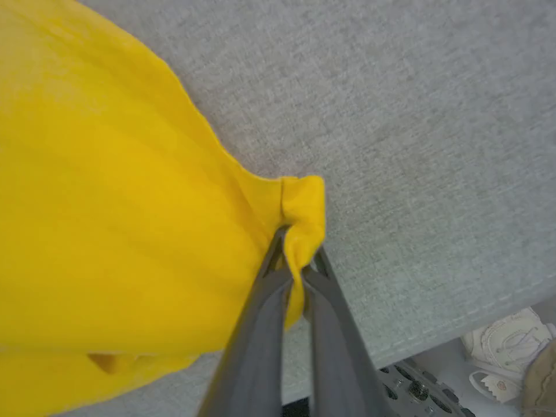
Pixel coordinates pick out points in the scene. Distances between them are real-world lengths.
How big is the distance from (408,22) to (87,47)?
0.358ft

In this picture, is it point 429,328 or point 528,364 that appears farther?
point 528,364

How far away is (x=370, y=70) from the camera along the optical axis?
0.302 ft

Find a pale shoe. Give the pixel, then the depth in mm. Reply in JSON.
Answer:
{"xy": [510, 353], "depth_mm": 336}

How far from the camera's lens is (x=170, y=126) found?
10.1 cm

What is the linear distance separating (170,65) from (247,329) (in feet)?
0.302

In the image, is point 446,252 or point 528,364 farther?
point 528,364

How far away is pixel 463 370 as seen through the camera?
0.395 m

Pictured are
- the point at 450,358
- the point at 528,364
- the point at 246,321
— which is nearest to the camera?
the point at 246,321

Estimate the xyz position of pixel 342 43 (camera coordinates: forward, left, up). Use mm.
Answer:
(93, -21, 54)

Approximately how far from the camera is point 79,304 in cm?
10.0

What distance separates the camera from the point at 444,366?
0.406 m

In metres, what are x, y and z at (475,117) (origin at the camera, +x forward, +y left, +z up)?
(0.089, -0.063, 0.029)

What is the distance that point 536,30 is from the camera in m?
0.085

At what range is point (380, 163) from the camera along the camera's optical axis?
0.308 feet

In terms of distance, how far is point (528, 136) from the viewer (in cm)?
8.9

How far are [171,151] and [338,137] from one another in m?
0.058

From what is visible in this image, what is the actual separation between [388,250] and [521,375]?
393 millimetres
